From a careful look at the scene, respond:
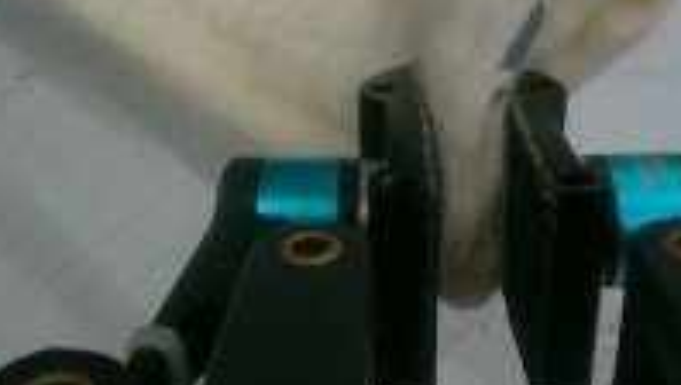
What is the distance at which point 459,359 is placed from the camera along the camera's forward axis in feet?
0.66

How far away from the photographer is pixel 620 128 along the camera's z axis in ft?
0.79

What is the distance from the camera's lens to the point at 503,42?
0.09 metres

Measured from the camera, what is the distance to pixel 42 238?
234mm

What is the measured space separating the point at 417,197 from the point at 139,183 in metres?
0.18

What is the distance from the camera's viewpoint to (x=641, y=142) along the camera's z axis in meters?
0.24

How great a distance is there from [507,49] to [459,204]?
19 mm

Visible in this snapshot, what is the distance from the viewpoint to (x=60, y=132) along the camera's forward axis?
261mm

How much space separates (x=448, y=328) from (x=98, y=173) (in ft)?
0.40

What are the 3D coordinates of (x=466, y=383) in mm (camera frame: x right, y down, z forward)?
(32, 48, 196)

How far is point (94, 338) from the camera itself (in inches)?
8.37

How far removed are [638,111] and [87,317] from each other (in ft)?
0.60

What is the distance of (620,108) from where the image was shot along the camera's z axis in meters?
0.25

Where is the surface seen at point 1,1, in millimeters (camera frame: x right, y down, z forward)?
(-140, -79, 308)

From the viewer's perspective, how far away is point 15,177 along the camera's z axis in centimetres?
25.0

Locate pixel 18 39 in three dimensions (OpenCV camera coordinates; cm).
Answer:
(-12.5, -6.0, 29.2)
